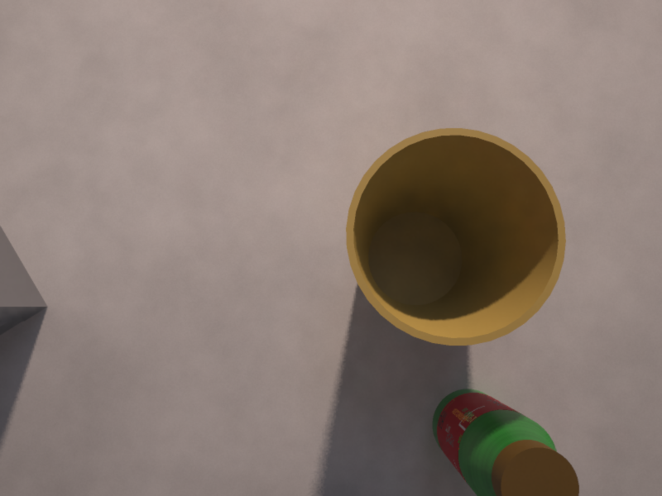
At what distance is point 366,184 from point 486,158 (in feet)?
0.187

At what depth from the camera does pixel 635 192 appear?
34.5 centimetres

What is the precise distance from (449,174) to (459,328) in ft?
0.251

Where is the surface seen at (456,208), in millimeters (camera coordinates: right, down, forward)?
(69, -22, 311)

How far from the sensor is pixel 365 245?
303mm

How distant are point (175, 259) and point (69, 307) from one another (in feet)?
0.225

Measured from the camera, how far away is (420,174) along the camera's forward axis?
27.5 centimetres

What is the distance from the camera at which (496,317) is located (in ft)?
0.791

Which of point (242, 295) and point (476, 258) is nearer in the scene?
point (476, 258)

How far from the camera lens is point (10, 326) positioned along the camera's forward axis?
1.088ft

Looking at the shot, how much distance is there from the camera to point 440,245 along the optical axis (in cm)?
33.8

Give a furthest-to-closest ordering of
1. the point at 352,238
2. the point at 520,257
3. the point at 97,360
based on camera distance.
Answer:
the point at 97,360 → the point at 520,257 → the point at 352,238

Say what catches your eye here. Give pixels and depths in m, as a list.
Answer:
- bottle (500, 448): 0.235 m

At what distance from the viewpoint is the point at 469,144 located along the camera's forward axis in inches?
9.38

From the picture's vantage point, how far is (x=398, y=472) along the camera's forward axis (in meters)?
0.328

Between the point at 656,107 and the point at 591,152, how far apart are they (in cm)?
5.1

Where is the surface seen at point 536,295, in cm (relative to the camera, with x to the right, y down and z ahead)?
(8.2, 1.9, 22.7)

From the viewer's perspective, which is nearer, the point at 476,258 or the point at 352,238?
the point at 352,238
